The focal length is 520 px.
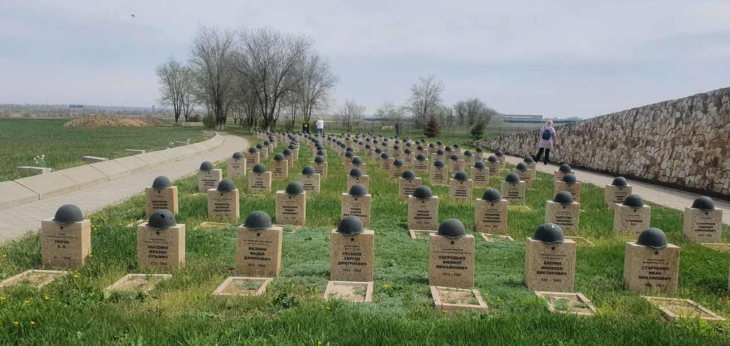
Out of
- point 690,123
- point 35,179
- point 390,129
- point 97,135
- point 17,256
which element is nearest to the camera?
point 17,256

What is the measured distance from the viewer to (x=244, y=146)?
34.1 m

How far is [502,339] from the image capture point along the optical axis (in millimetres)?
4180

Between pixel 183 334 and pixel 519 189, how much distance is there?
9.59 metres

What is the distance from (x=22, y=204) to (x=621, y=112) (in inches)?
807

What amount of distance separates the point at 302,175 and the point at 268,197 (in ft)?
3.81

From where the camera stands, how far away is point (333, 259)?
6005mm

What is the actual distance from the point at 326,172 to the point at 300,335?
11.2 meters

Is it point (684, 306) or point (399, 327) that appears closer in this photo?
point (399, 327)

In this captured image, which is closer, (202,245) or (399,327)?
(399,327)

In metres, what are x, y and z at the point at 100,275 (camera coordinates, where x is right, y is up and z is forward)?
(-3.05, -1.18, 5.93)

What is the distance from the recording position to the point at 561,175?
14.1 meters

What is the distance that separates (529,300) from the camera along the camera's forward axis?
5226mm

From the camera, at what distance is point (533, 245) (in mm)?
5914

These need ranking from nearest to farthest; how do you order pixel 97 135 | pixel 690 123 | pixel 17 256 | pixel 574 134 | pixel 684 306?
pixel 684 306, pixel 17 256, pixel 690 123, pixel 574 134, pixel 97 135

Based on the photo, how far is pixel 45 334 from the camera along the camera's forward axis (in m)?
4.09

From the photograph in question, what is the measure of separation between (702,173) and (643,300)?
466 inches

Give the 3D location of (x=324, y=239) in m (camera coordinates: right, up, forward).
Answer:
(-0.63, -1.02, 7.98)

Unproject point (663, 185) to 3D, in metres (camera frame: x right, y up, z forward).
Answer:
(9.57, -0.41, 17.02)

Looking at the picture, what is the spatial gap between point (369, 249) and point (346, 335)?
1.79m

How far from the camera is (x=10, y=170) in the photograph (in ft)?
47.6

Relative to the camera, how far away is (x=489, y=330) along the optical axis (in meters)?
4.35

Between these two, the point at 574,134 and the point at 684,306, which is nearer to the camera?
the point at 684,306
